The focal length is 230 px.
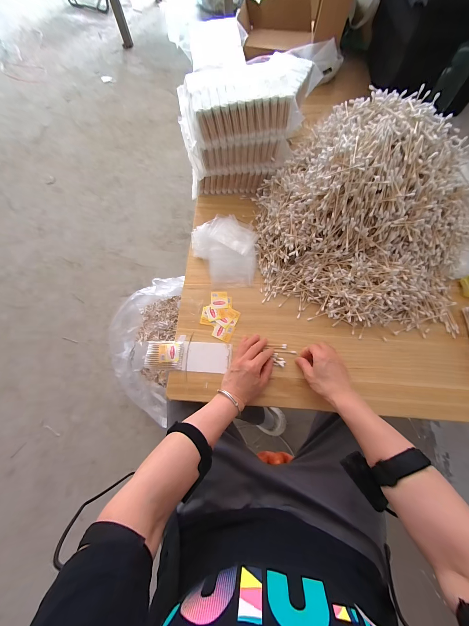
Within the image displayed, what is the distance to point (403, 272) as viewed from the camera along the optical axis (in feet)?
1.439

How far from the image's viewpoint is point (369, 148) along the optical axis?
15.85 inches

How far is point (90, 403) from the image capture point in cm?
99.7

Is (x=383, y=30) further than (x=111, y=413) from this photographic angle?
No

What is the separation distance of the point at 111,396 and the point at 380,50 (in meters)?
1.577

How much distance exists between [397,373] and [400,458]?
0.206 m

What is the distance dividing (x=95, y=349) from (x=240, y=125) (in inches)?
40.93

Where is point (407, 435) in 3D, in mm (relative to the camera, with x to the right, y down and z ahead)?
(559, 397, 736)

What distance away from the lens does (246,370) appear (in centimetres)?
41.2

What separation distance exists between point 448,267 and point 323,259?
0.254 metres

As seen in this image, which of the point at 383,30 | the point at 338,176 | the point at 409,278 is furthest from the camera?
the point at 383,30

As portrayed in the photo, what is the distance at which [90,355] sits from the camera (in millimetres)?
1046

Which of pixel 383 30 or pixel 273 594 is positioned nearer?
pixel 273 594

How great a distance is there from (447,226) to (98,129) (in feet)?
6.605

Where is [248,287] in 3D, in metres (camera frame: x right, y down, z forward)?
(0.032, -0.058, 0.525)

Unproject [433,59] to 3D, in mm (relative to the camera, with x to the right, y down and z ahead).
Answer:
(505, -642, 576)

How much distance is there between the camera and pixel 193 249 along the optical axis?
55.0cm

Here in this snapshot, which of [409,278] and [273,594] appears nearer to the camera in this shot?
[273,594]

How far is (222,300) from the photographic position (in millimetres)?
518

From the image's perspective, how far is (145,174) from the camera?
136.0 centimetres

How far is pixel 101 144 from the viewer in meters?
1.486

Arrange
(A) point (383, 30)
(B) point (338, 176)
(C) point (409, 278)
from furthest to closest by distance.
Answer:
(A) point (383, 30) → (C) point (409, 278) → (B) point (338, 176)
